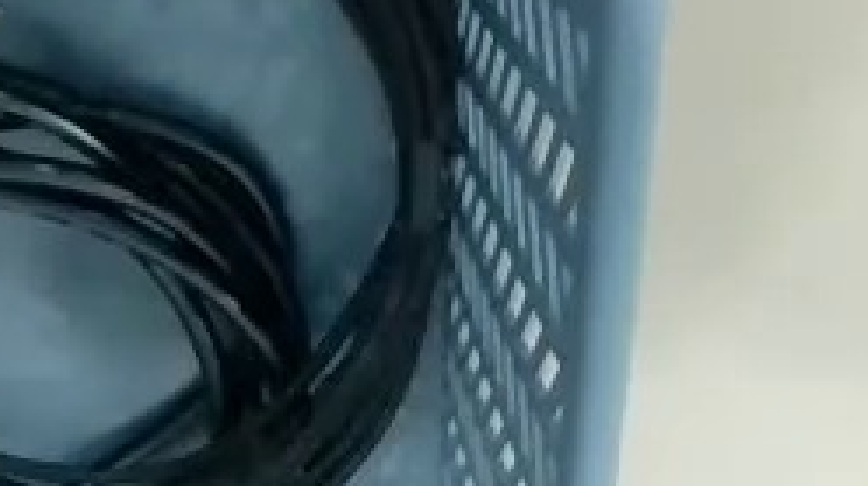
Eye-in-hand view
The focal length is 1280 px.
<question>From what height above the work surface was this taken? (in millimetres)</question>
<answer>about 281 mm</answer>
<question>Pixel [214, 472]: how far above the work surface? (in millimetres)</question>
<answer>about 39 mm</answer>
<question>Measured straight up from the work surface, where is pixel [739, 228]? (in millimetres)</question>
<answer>about 0 mm</answer>
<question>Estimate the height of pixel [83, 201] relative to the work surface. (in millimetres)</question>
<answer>about 29 mm</answer>
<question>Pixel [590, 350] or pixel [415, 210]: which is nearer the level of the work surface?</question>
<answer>pixel [415, 210]</answer>
